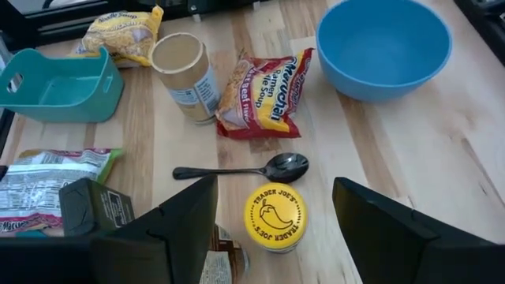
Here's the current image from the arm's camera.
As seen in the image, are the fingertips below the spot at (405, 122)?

Yes.

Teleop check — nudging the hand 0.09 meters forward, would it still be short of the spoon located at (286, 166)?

Yes

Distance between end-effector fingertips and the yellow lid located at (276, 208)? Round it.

I estimate 9 centimeters.

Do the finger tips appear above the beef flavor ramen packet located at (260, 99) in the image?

No.

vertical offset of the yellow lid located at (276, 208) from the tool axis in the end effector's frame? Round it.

Shift 6 centimeters down.

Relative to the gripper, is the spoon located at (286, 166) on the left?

No

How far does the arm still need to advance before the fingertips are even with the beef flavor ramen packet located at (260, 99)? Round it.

Approx. 21 centimeters.

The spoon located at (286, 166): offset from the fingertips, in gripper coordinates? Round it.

The gripper should go 3 centimeters right, 7 centimeters down and 18 centimeters forward.

